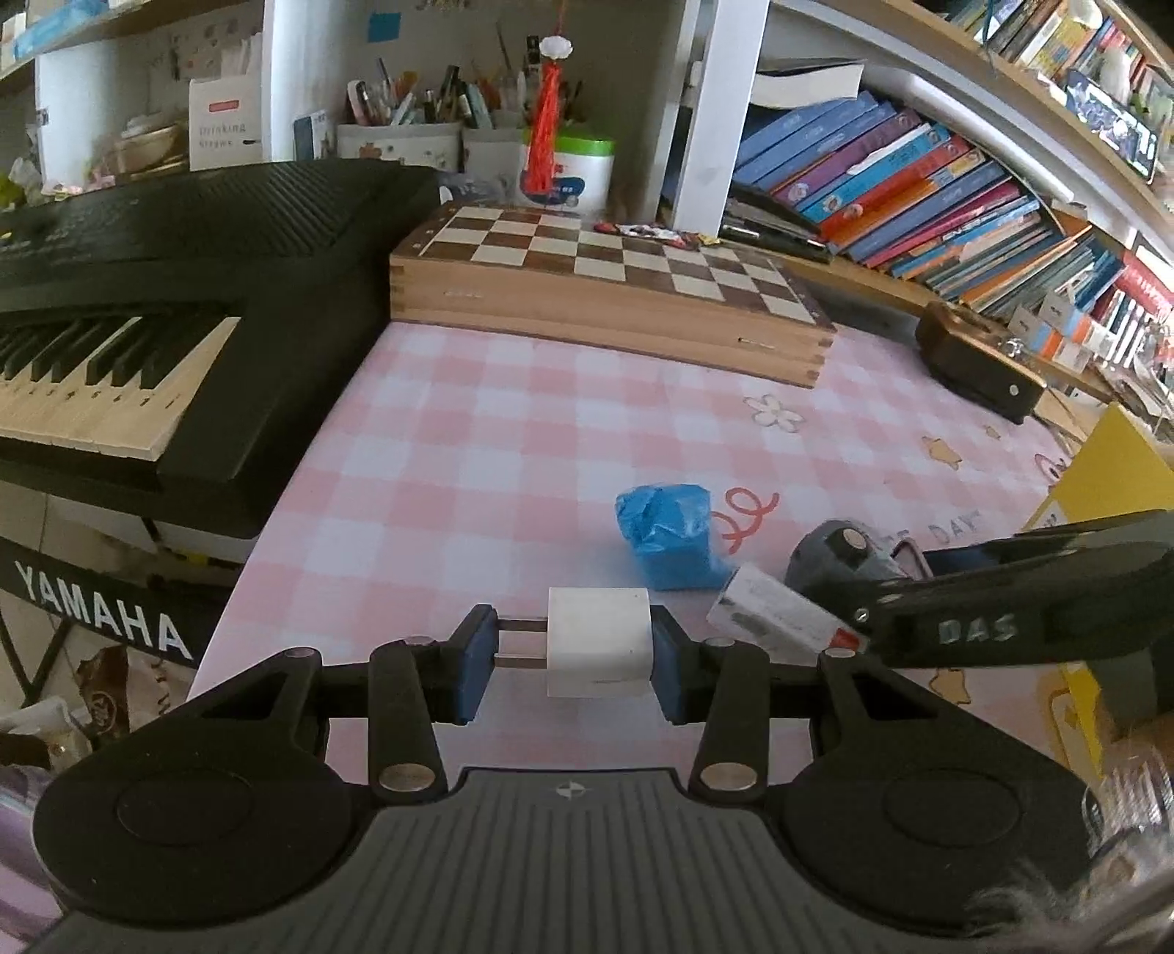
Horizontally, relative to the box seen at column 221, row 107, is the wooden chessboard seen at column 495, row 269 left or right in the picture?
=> Right
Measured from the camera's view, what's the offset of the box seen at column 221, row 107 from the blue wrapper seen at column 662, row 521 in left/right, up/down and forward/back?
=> Left by 40.8 cm, up by 42.6 cm, forward by 21.1 cm
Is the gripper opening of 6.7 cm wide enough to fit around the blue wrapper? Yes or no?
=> Yes
